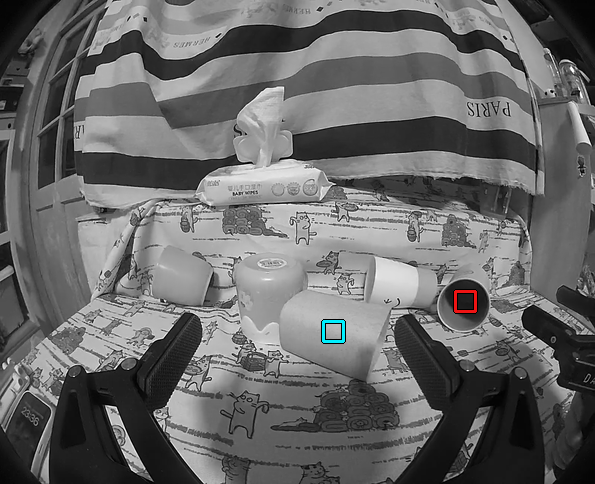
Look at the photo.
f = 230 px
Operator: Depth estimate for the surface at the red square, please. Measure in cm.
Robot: Around 31.1 cm
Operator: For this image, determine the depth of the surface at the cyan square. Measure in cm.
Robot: Around 19.6 cm
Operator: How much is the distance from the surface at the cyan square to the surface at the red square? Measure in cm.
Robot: Around 28.6 cm
